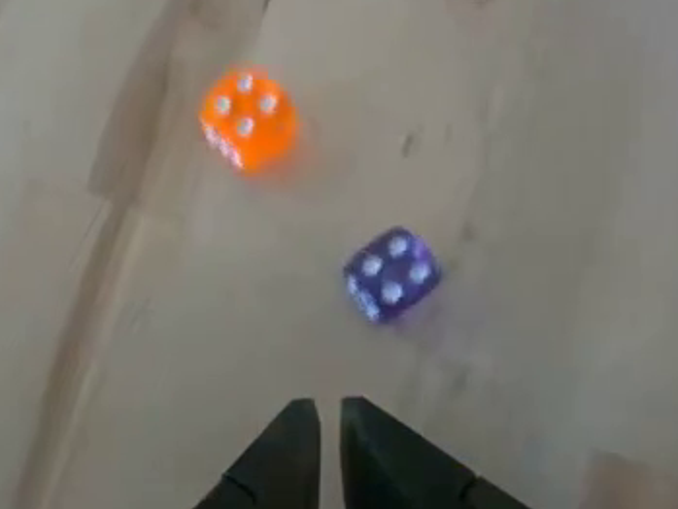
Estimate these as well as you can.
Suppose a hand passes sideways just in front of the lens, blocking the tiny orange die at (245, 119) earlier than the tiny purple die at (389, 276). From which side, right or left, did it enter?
Left.
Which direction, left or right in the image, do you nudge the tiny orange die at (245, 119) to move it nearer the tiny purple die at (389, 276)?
Right.
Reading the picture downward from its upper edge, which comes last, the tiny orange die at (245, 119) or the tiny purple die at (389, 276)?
The tiny purple die.
